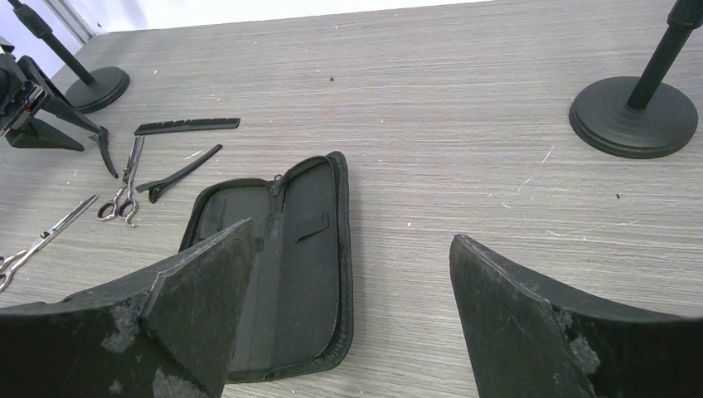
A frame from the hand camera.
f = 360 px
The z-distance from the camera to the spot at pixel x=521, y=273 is 3.9in.
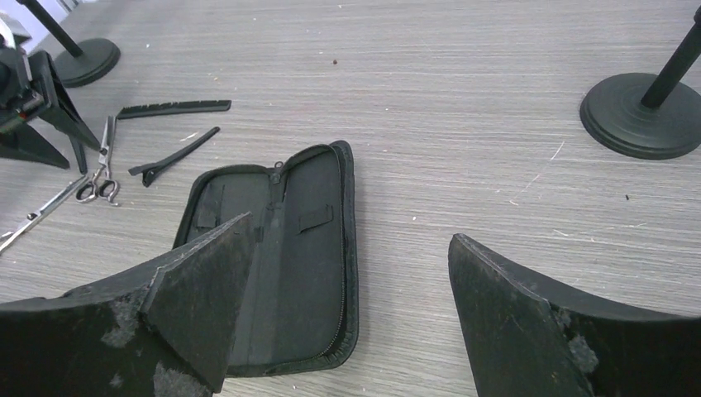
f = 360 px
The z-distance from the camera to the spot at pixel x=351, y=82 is 18.3in.
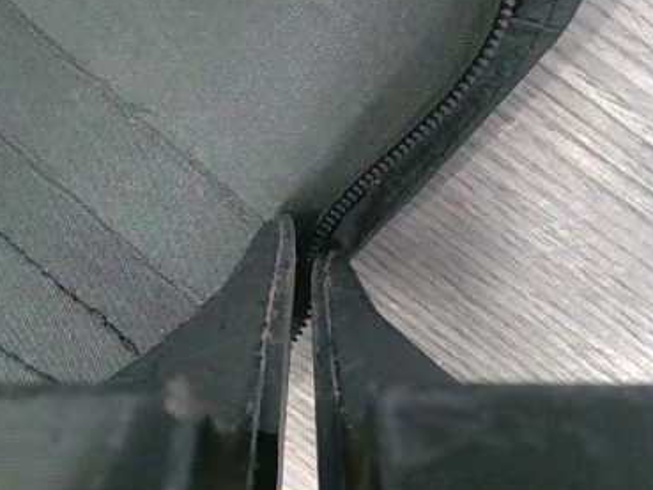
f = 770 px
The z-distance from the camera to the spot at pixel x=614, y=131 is 5.5in.
